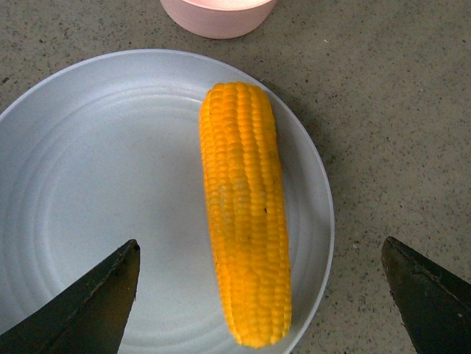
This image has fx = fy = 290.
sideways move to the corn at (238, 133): 0.3 inches to the left
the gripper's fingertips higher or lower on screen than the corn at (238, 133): lower
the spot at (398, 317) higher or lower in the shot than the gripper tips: lower
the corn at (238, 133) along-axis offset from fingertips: 3.6 inches
